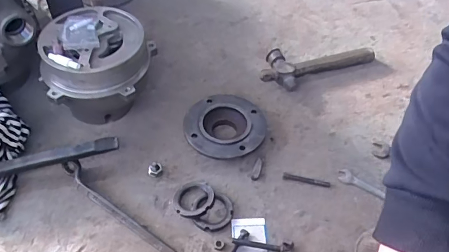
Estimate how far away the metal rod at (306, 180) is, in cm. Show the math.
Edges: (282, 175), (330, 186)
Actual size across the line of sight ≈ 8.7 cm
Size in the image = sqrt((330 - 282)^2 + (186 - 175)^2) = 49 px
Focal length ≈ 390 px
Distance from the camera = focal length * actual size / size in the image = 390 * 8.7 / 49 = 69.2 cm
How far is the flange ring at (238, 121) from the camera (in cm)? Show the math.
Edges: (183, 126), (267, 126)
Actual size across the line of sight ≈ 16.0 cm
Size in the image = 267 - 183 = 84 px
Distance from the camera = focal length * actual size / size in the image = 390 * 16.0 / 84 = 74.3 cm
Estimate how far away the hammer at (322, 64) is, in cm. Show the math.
Edges: (265, 59), (375, 58)
Actual size across the line of sight ≈ 24.7 cm
Size in the image = sqrt((375 - 265)^2 + (59 - 58)^2) = 110 px
Distance from the camera = focal length * actual size / size in the image = 390 * 24.7 / 110 = 87.6 cm
